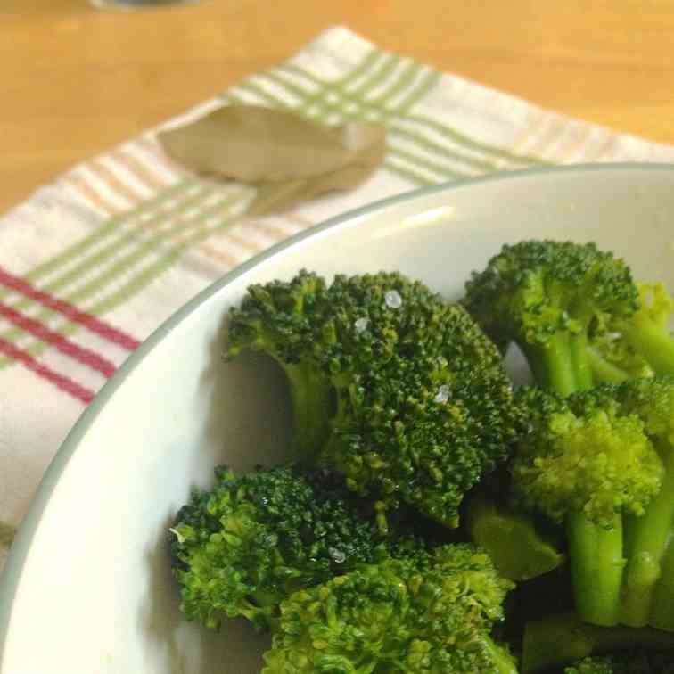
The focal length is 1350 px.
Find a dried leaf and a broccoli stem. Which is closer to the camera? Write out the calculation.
Dried leaf: at (278, 153), depth ≈ 42.7 cm
Broccoli stem: at (595, 568), depth ≈ 25.2 cm
Depths: 25.2 < 42.7
Closer to the camera: broccoli stem
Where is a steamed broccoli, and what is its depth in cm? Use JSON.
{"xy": [384, 383], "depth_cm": 25.9}
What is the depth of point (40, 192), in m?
0.415
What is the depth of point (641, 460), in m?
0.258
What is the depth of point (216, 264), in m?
0.386
